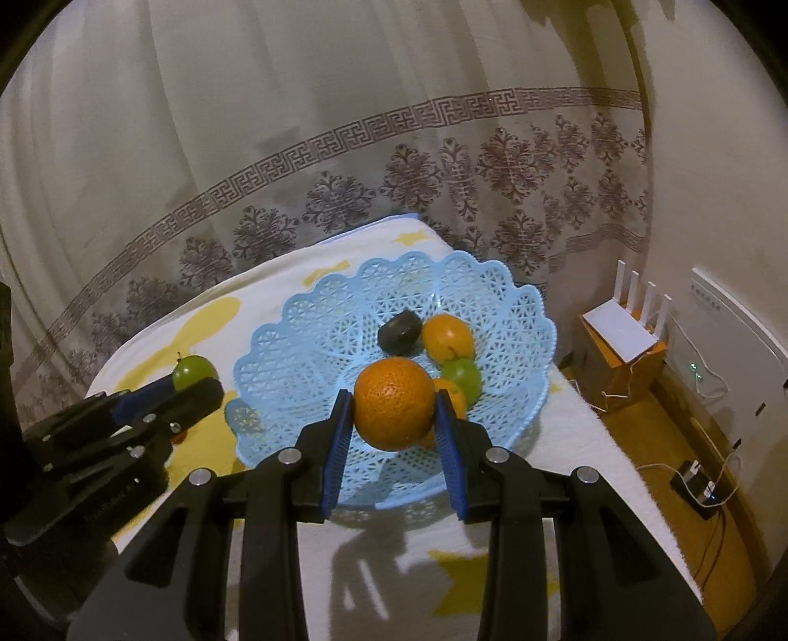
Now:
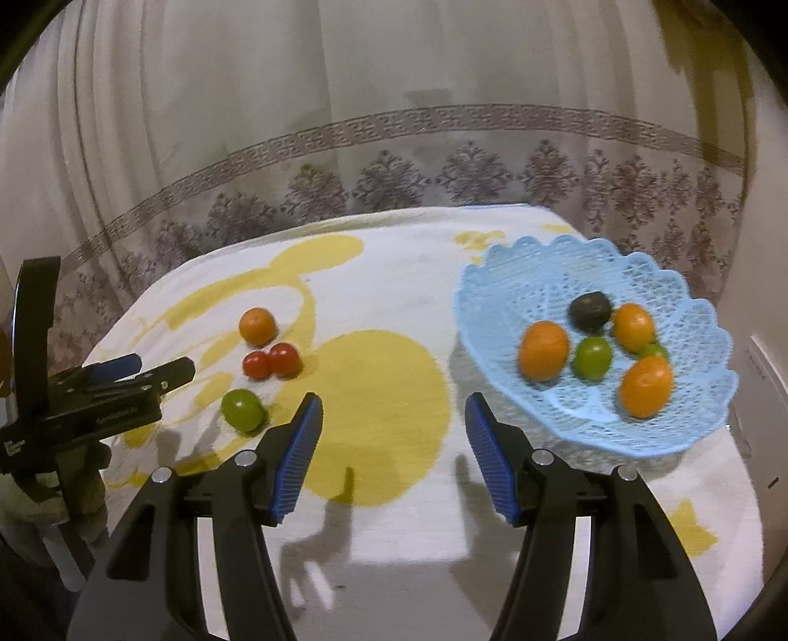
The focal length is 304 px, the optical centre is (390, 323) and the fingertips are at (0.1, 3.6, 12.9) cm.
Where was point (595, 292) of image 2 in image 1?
[404, 311]
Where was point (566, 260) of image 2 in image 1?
[378, 283]
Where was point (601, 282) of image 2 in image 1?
[420, 295]
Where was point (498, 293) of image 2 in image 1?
[302, 340]
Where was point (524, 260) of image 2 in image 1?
[331, 298]
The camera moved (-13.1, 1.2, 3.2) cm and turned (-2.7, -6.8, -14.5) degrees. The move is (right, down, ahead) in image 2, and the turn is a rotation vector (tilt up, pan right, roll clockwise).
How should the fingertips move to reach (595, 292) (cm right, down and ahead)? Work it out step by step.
Match in image 1: (404, 311)
Lens distortion: too large to triangulate
Estimated depth ≈ 21.2 cm
Right of the camera ≈ 17.3 cm
Down from the camera ≈ -2.6 cm
From the fingertips = (right, down, depth) - fingertips = (17.3, -2.6, 21.2) - (0.1, 3.6, 12.9) = (17.2, -6.2, 8.3) cm
Between the fingers? no
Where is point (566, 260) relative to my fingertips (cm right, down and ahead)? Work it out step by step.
Match in image 1: (378, 283)
Lens distortion: too large to triangulate
Estimated depth ≈ 24.4 cm
Right of the camera ≈ 16.4 cm
Down from the camera ≈ -5.9 cm
From the fingertips = (right, down, depth) - fingertips = (16.4, -5.9, 24.4) - (0.1, 3.6, 12.9) = (16.3, -9.5, 11.5) cm
Between the fingers? no
